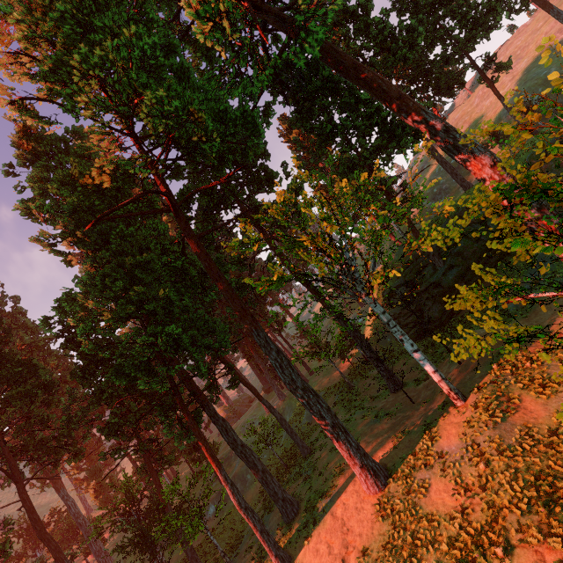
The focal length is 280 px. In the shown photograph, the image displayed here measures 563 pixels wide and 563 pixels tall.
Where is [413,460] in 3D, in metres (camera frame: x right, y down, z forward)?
(6.94, 9.39, 14.77)

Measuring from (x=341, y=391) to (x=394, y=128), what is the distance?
24834mm

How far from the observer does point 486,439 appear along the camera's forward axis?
12641 mm

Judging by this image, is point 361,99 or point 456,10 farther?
point 456,10

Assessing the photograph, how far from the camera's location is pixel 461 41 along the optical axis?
31.7 m

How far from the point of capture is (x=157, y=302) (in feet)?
62.8

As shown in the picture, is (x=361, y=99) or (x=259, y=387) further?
(x=259, y=387)

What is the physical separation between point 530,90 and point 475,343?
56104 millimetres

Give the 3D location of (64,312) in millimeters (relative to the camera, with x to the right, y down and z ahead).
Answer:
(-16550, 2383, 21484)

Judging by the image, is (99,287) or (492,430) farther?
(99,287)

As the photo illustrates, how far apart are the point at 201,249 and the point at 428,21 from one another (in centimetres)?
3855

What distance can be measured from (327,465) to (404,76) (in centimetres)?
4670

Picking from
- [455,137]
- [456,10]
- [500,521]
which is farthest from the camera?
[456,10]

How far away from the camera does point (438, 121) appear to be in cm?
1570

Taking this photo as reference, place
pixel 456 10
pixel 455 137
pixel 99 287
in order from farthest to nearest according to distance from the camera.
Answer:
pixel 456 10, pixel 99 287, pixel 455 137

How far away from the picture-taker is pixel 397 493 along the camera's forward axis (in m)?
13.9

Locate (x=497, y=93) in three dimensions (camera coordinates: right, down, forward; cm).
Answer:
(2537, -2206, 3306)

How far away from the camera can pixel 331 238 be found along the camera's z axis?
48.2 ft

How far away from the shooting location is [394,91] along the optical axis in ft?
53.0

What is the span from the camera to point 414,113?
629 inches

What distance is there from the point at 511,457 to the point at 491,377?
525 centimetres

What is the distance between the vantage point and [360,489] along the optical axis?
1581cm

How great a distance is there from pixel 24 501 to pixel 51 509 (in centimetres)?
3720
